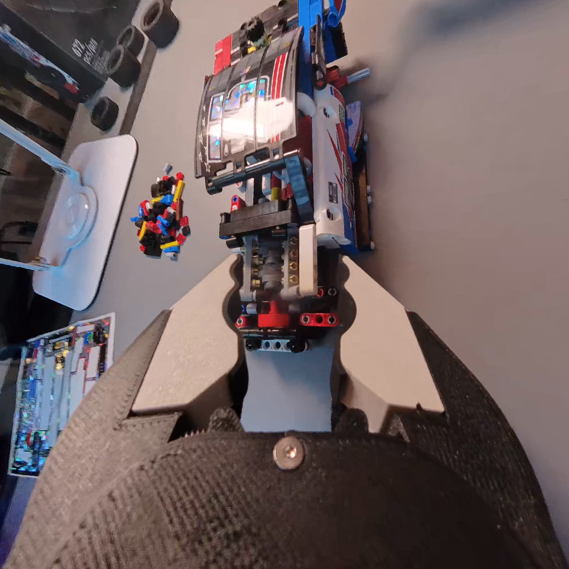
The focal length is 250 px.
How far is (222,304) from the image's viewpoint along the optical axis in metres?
0.096

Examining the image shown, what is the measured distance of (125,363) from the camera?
0.242ft

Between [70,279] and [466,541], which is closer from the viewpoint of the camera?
[466,541]

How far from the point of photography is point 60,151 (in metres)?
1.518

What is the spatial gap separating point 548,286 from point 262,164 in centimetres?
15.9

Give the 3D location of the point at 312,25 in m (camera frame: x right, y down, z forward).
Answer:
(0.017, -0.158, 0.151)

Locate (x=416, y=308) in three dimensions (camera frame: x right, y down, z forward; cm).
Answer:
(8.0, 1.4, 15.0)

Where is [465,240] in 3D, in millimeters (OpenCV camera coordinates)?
(105, -26, 143)

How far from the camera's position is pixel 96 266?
11.99 inches

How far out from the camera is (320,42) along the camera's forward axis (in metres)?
0.142

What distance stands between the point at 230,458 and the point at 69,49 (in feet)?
1.751

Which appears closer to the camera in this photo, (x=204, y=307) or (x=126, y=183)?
(x=204, y=307)

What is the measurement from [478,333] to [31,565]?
0.568 ft

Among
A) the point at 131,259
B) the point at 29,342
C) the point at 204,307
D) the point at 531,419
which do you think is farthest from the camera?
the point at 29,342

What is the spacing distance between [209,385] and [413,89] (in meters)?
0.220

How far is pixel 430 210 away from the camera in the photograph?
0.154m

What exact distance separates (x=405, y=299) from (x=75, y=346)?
0.350 metres

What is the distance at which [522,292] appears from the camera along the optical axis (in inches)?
5.06

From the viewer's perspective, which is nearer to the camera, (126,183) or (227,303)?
(227,303)

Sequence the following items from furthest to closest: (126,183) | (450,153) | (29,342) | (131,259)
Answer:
1. (29,342)
2. (126,183)
3. (131,259)
4. (450,153)

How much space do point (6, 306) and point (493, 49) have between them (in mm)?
564

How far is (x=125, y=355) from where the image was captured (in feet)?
0.250

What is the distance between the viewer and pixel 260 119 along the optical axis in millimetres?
135
